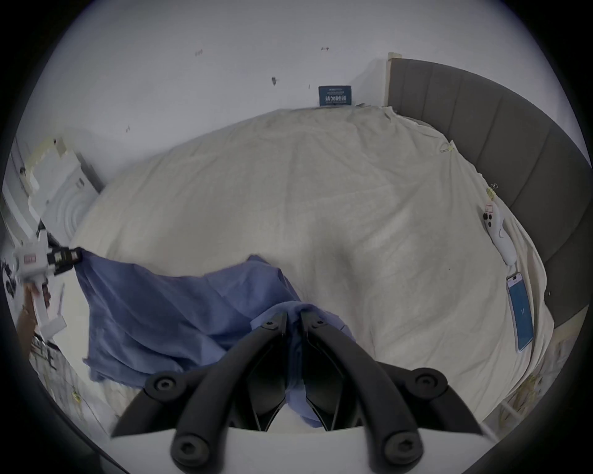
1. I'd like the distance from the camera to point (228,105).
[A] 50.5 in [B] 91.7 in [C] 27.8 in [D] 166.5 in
C
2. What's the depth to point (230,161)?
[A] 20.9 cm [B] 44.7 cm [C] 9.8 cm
B
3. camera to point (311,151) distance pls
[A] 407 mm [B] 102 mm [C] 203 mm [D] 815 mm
A
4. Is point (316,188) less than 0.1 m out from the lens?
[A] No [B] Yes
A
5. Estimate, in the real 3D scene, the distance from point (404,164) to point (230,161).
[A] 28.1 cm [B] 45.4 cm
B
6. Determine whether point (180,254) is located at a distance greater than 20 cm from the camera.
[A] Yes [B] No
A
